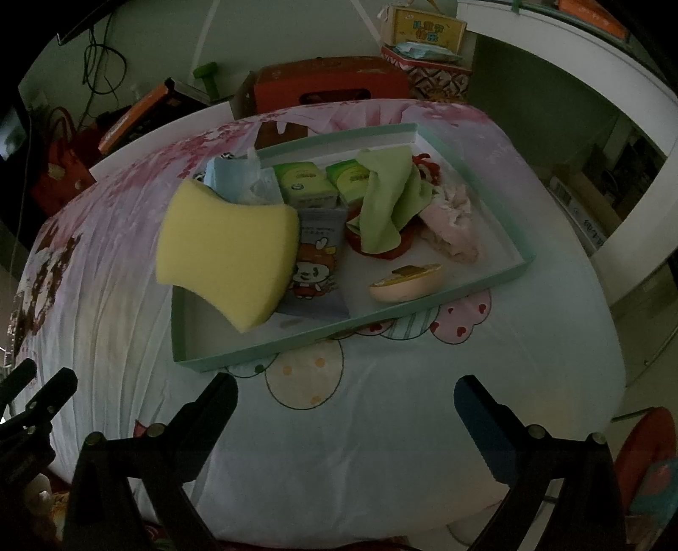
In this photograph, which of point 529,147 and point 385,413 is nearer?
point 385,413

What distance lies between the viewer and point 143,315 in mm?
199

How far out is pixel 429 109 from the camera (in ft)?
1.157

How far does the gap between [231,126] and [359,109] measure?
0.230 metres

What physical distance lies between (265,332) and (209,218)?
0.093 metres

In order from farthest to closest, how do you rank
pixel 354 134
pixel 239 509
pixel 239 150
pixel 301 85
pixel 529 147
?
pixel 529 147 → pixel 301 85 → pixel 239 150 → pixel 354 134 → pixel 239 509

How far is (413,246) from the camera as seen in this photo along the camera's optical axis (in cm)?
21.5

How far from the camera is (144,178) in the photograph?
31.4 cm

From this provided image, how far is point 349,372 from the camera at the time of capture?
0.173 m

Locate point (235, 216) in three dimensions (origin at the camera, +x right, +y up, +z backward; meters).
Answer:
(-0.060, 0.046, -0.131)

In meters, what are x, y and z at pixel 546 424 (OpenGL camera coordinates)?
(0.160, -0.099, -0.141)

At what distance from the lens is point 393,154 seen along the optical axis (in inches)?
7.23

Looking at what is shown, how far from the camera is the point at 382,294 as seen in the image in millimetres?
165

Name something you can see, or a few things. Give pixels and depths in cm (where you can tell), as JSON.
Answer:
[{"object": "teal tray", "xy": [296, 343], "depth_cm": 17.1}, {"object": "green tissue packs", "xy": [305, 182], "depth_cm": 21.7}, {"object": "yellow box", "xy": [428, 28]}, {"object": "cartoon packet", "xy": [315, 263], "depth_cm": 17.9}]

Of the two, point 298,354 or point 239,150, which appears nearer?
point 298,354

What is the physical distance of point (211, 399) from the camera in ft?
0.266

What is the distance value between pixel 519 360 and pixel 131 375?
333 mm

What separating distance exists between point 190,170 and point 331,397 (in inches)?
14.44
